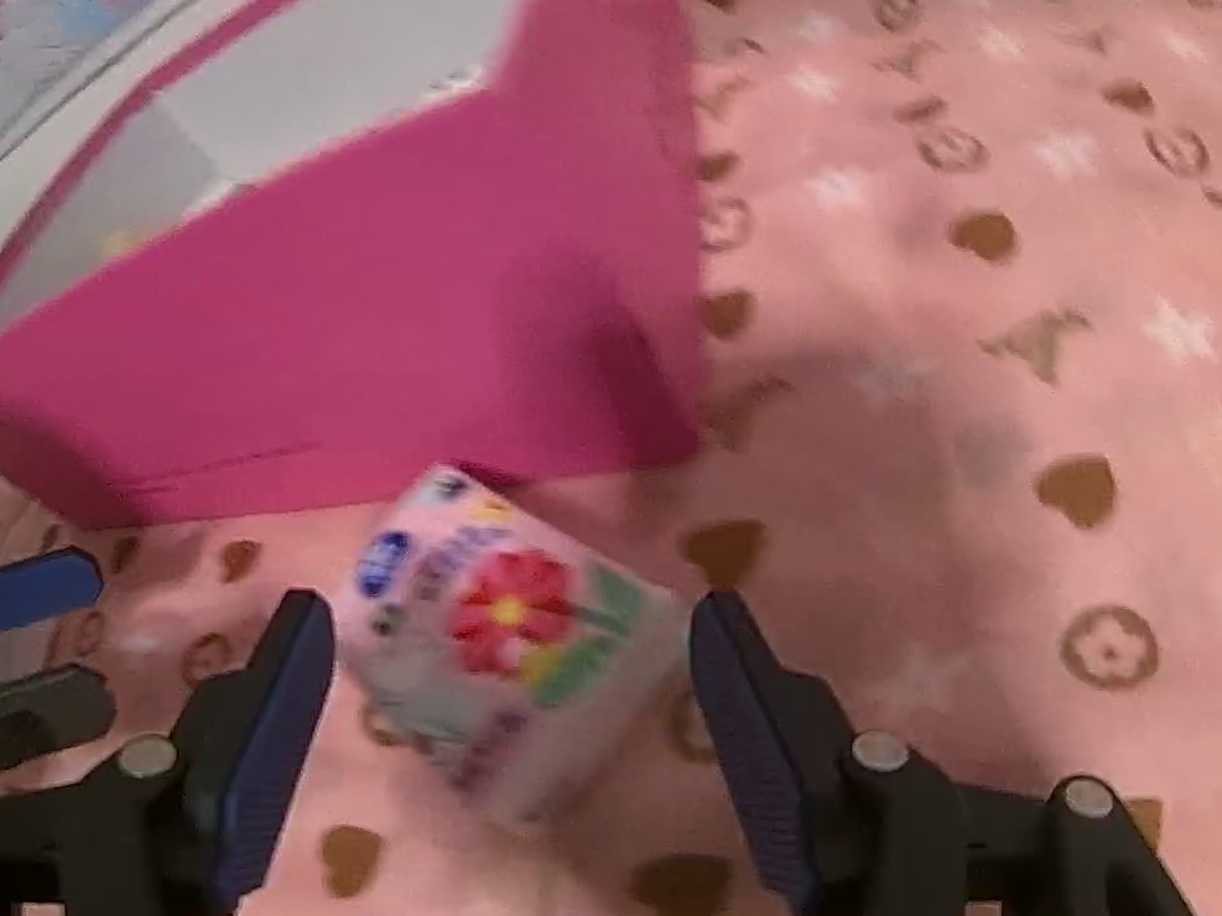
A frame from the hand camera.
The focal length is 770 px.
Q: Along the viewing direction, how far away is the pink patterned blanket at pixel (1093, 445)? In metres, please. Round it.
A: About 0.13 meters.
Q: Along the viewing direction, how far away is the tissue pack at pixel (523, 634)? In metres, please. Round it.
A: About 0.14 meters.
Q: Along the viewing direction, how far away is the box at pixel (353, 311)? In metres, please. Round it.
A: About 0.16 meters.
Q: Ignore everything else; how wide is the tissue pack at pixel (523, 634)? In metres, please. Round it.
A: About 0.05 meters.
